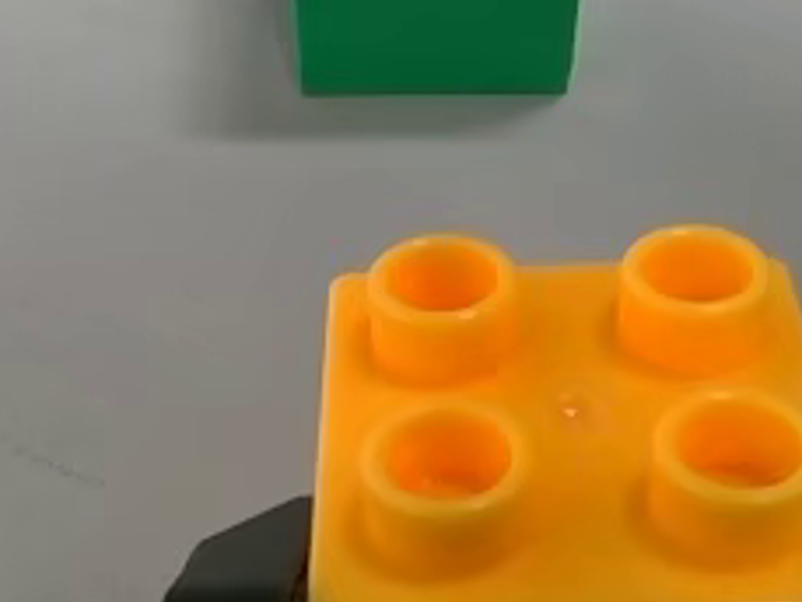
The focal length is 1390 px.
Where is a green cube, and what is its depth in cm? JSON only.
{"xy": [446, 22], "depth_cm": 15.1}
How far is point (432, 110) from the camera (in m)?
0.159
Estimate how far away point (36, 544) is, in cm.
12.0
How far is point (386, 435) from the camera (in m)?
0.077
